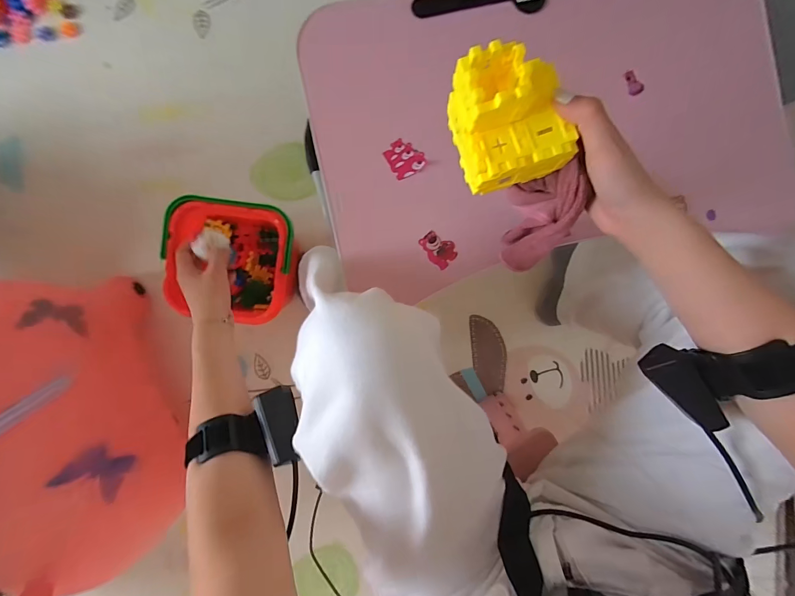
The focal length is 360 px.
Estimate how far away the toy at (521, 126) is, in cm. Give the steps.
Opposite edges: (491, 41), (534, 180)
Physical size ≈ 10.4 cm
Size in pixels = √((534 − 491)² + (180 − 41)²) = 145 px
Distance from the camera = focal length × physical size ÷ size in pixels = 360 × 10.4 ÷ 145 = 25.8 cm
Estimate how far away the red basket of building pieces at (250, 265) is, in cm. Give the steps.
Opposite edges: (160, 257), (295, 257)
Physical size ≈ 22.0 cm
Size in pixels = 295 − 160 = 135 px
Distance from the camera = focal length × physical size ÷ size in pixels = 360 × 22.0 ÷ 135 = 58.7 cm
